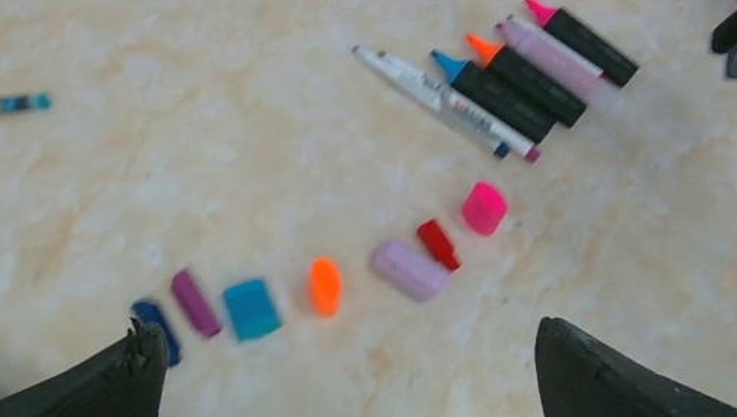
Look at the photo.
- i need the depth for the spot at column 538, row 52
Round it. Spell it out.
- Forty-seven centimetres
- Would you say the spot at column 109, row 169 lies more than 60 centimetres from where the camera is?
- No
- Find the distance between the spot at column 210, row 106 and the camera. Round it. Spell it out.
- Forty-three centimetres
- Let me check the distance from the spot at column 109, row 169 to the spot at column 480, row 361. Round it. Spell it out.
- Twenty-six centimetres
